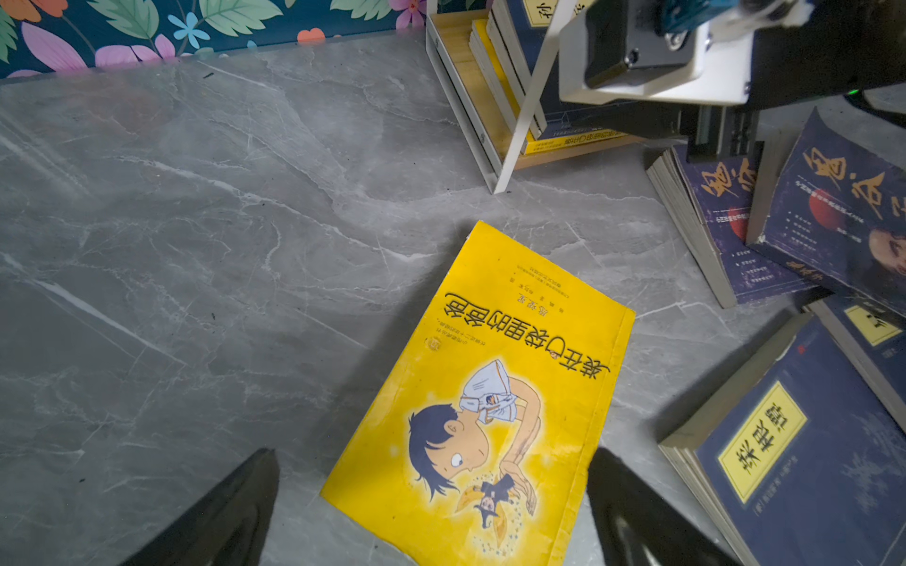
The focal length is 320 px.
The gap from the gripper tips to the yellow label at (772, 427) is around 0.275 metres.
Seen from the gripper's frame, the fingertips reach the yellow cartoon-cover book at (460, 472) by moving 0.018 metres right, 0.096 metres down and 0.065 metres forward.
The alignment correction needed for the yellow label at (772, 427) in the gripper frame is 0.240 metres right and 0.095 metres down.
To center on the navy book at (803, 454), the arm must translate right.
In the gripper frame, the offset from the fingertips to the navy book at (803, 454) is 0.260 metres right, 0.110 metres down and 0.084 metres forward.
